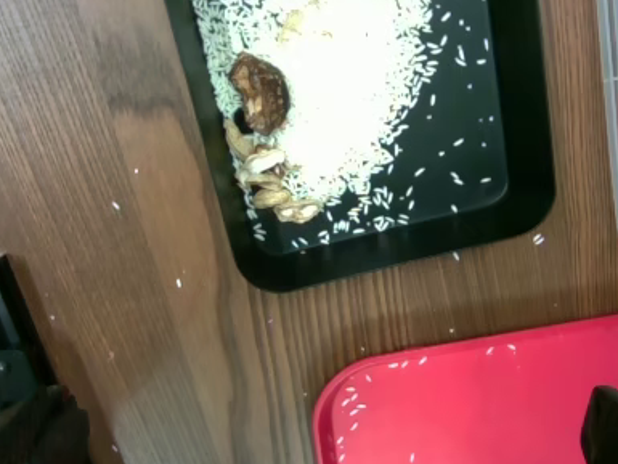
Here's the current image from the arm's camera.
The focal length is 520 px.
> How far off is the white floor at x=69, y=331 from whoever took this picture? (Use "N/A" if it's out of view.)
N/A
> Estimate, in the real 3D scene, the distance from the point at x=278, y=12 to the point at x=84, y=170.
149 millimeters.
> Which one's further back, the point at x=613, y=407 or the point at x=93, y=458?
The point at x=93, y=458.
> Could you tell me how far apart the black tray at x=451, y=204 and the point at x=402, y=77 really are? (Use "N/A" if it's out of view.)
87 millimeters.
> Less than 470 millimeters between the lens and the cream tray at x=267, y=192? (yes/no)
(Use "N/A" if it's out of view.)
N/A
